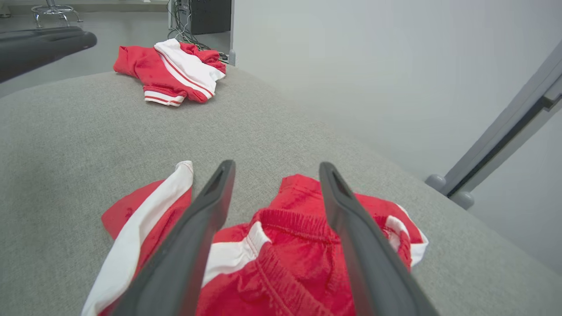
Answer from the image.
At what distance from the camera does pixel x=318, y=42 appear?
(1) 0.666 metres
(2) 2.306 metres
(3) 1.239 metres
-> 1
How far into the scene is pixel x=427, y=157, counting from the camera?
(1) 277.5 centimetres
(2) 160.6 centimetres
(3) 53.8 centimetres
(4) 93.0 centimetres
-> 3
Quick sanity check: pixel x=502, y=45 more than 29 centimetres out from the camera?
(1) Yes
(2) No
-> 1
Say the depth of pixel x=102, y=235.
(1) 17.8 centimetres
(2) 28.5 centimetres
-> 1
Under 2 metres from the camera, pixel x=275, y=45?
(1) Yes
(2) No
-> 1
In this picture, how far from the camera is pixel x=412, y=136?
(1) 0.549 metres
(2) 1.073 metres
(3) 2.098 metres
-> 1
